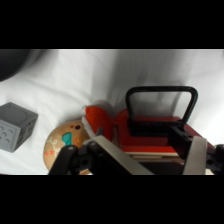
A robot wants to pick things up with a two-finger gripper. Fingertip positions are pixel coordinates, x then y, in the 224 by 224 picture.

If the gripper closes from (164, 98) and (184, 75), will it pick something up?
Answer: Yes

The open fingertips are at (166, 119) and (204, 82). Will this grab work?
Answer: Yes

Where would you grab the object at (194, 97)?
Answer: [[157, 97], [174, 74]]

